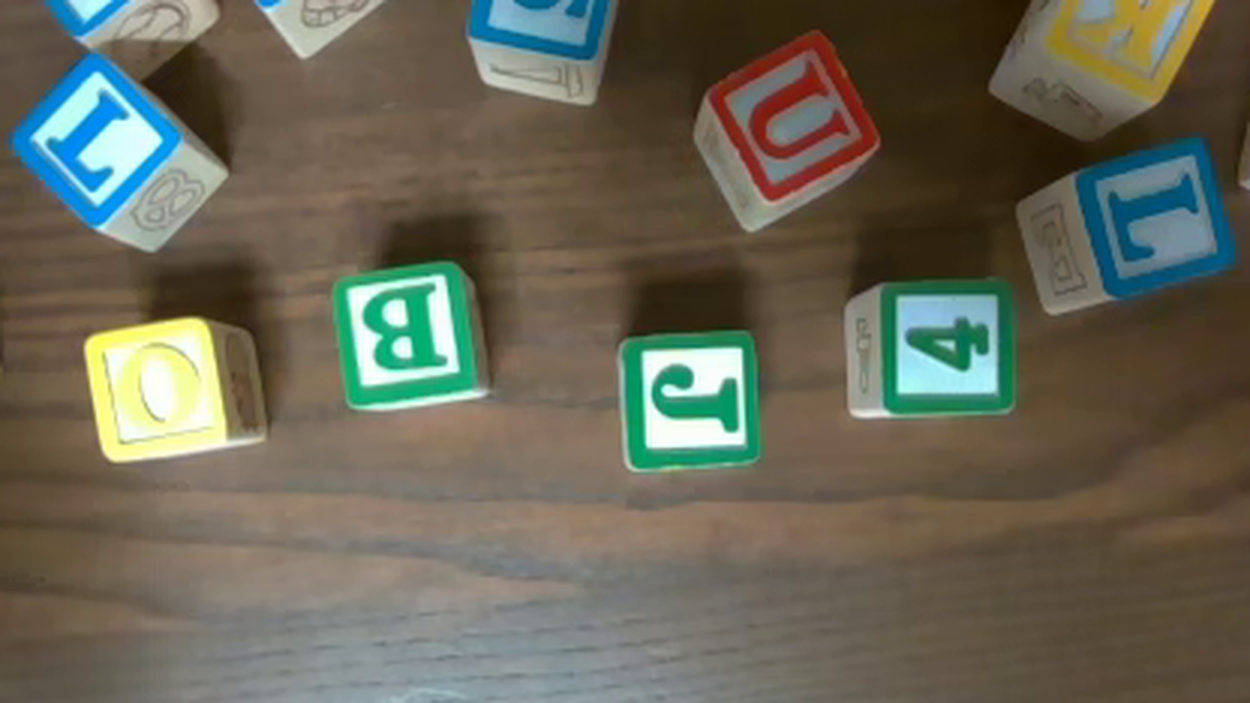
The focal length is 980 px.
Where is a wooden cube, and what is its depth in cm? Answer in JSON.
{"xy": [1119, 13], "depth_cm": 21.4}
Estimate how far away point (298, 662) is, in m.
0.26
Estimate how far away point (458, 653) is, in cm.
25.5
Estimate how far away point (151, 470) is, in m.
0.26
